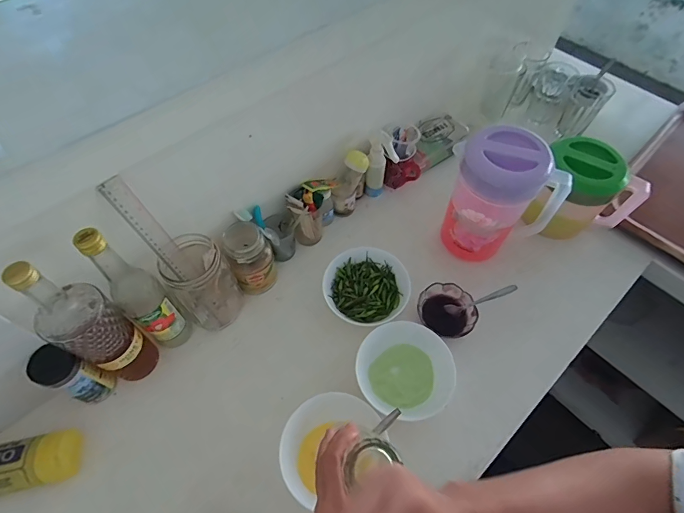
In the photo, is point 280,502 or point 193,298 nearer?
point 280,502

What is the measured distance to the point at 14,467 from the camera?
505mm

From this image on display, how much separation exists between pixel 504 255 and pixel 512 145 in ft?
0.74

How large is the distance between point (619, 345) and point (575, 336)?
0.43 meters

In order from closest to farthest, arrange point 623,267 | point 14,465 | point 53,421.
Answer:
point 14,465, point 53,421, point 623,267

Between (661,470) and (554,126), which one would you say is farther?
(554,126)

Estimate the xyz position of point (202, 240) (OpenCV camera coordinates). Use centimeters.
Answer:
(-20.0, -2.3, 55.7)

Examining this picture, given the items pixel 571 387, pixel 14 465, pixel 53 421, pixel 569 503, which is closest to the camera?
pixel 569 503

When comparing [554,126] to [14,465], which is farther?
[554,126]

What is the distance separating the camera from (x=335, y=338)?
684 mm

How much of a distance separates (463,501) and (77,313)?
1.496ft

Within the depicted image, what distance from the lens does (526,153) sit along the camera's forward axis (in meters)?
0.57

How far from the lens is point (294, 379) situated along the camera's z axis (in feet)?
2.11

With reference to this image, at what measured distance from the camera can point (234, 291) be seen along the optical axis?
0.64 metres

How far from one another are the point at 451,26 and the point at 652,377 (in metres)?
0.99

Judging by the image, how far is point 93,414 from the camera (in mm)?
580

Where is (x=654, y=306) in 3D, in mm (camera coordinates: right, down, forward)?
(821, 132, 1027)

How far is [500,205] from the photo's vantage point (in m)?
0.59

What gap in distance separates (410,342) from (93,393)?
1.546 feet

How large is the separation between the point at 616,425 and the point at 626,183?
2.929ft

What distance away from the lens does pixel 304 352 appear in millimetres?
668

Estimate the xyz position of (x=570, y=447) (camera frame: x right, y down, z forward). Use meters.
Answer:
(0.715, 0.598, 1.223)

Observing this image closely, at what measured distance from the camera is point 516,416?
0.61 metres
